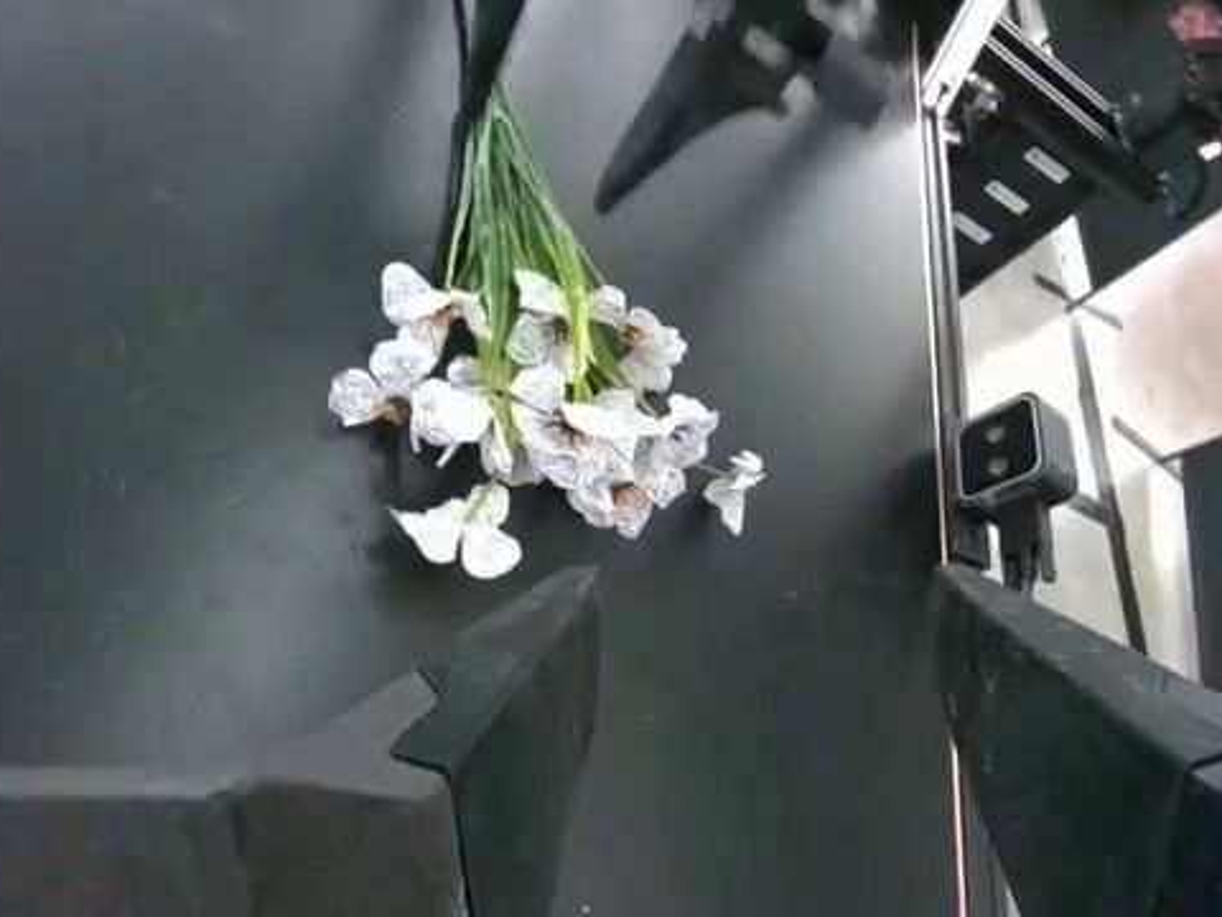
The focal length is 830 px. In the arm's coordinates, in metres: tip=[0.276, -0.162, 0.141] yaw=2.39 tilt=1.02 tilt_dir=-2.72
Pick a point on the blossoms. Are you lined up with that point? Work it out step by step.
Blossoms: pixel (528, 419)
Spot straight below the gripper: (438, 791)
Gap right in the image ≈ 0.001 m
Gap up in the image ≈ 0.103 m
Image right, in the arm's axes = (cos(yaw), sin(yaw)) = (cos(2.39), sin(2.39)) = (-0.731, 0.683)
Image up, in the arm's axes = (-sin(yaw), cos(yaw)) = (-0.683, -0.731)
Move = gap right · image right + gap up · image up = 0.001 · (-0.731, 0.683) + 0.103 · (-0.683, -0.731) = (-0.071, -0.075) m
Target = tip + move = (0.276, -0.162) + (-0.071, -0.075) = (0.205, -0.237) m
Distance to move = √((-0.071)² + (-0.075)²) = 0.103 m
Lined up (within 0.02 m)? 0.103 ≥ 0.02, so no
